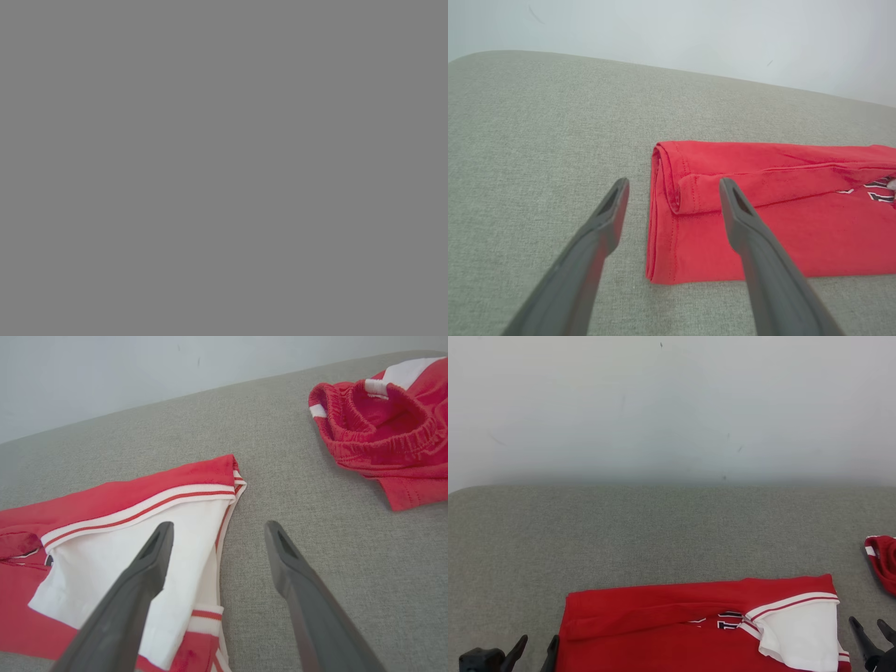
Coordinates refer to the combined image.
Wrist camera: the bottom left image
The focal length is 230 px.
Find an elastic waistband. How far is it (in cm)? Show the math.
Pixel: (394, 424)
Opposite edges: (317, 423), (438, 423)
Span in the image = 438 - 317 = 121 px
Real span: about 9.2 cm
Depth = focal length * real span / span in the image = 230 * 9.2 / 121 = 17.5 cm
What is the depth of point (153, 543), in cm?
9.0
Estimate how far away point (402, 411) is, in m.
0.182
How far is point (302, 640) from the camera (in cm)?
6.5
